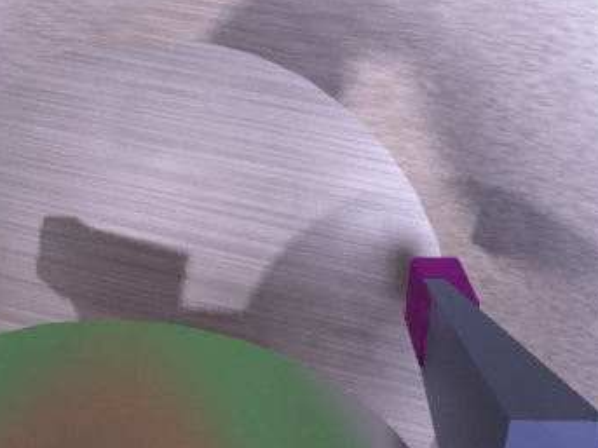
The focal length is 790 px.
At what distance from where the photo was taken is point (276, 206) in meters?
0.167

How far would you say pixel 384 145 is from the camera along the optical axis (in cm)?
16.3

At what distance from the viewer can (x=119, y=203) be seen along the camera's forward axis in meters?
0.170

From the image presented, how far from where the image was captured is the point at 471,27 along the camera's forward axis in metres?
0.149

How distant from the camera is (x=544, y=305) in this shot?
15.7 centimetres

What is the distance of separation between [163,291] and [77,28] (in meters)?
0.060

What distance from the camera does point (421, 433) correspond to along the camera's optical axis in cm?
16.9

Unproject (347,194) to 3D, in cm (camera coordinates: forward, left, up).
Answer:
(16.5, -1.0, 0.6)

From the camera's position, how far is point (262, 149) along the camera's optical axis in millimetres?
166

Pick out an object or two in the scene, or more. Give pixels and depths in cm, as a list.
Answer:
- plate [229,126]: 16.6 cm

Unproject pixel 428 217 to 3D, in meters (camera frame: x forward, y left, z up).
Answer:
(0.163, -0.026, 0.001)

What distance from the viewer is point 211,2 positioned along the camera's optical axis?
0.526ft
